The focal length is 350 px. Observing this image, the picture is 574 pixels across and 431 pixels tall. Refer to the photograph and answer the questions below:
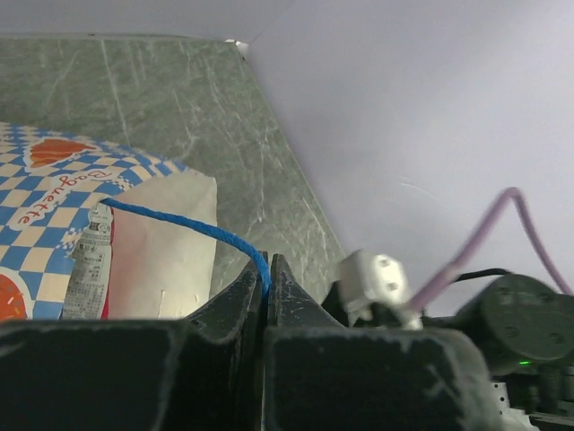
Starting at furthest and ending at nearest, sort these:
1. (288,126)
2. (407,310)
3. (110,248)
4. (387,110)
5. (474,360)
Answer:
1. (288,126)
2. (387,110)
3. (110,248)
4. (407,310)
5. (474,360)

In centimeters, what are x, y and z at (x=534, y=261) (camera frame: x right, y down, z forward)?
(49.3, 8.7, 69.1)

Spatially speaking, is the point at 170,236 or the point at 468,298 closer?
the point at 170,236

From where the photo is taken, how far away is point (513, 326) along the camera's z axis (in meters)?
0.22

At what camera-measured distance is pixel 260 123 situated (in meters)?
0.79

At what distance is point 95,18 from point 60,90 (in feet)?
0.43

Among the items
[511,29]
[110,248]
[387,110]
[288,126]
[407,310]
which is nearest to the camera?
[407,310]

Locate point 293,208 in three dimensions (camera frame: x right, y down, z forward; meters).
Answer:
(0.017, -0.020, 0.779)

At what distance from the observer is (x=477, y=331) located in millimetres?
229

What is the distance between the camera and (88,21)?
524mm

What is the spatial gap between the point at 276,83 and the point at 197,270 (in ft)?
1.96

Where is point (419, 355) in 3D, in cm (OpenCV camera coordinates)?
(1.3, 1.3, 3.3)

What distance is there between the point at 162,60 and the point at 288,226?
400 mm

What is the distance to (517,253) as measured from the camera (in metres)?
0.70

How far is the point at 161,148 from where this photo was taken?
1.912 feet

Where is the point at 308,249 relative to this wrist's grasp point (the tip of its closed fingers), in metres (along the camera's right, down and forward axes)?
(0.049, 0.050, 0.624)

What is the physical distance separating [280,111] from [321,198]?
0.781ft

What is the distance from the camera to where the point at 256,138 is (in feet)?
2.50

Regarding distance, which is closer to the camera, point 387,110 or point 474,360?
point 474,360

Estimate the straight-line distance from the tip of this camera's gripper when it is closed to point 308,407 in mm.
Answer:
117

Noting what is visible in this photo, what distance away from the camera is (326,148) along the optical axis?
83.4cm

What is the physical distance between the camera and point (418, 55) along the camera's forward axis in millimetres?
654

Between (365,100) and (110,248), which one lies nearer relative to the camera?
(110,248)

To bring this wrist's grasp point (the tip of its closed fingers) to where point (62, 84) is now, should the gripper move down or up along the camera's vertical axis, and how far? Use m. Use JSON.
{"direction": "up", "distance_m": 0.209}

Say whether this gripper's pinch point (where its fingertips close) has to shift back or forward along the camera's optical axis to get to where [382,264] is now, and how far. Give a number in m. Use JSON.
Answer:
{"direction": "forward", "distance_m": 0.095}

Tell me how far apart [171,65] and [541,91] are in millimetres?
646

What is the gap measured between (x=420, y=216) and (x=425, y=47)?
13.40 inches
